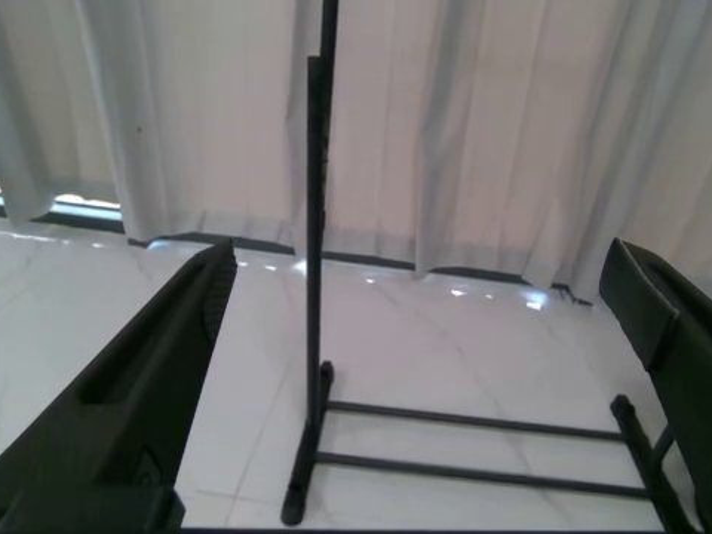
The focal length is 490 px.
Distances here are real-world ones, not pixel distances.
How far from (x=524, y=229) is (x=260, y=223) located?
89.3cm

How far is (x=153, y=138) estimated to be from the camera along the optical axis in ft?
5.050

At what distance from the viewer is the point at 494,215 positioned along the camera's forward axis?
1.556 metres

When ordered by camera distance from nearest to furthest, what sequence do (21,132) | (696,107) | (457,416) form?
(457,416) < (696,107) < (21,132)

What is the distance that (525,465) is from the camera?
38.64 inches

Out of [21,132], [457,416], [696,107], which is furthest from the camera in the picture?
[21,132]

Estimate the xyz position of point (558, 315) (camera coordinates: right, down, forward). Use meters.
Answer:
(0.646, 0.155, 1.491)

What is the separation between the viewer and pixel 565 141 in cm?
139.1

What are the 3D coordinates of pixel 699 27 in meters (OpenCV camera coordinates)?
(0.850, -0.594, 1.132)

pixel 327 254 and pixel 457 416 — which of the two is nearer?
pixel 457 416

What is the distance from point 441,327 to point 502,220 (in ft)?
1.436

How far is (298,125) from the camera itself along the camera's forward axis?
1444 millimetres

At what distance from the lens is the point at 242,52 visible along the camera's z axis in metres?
1.374

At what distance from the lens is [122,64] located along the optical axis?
1389mm

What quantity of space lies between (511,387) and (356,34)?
1.032 meters

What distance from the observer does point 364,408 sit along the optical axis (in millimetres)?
1088

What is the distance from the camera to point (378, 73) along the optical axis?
53.97 inches

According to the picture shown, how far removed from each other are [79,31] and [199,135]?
40.5cm

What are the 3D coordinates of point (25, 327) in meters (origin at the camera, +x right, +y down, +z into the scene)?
(-0.848, 0.156, 1.268)

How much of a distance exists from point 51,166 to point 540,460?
5.648 feet

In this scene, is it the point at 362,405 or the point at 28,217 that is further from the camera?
the point at 28,217

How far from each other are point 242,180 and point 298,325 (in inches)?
21.96

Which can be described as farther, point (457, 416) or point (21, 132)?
point (21, 132)
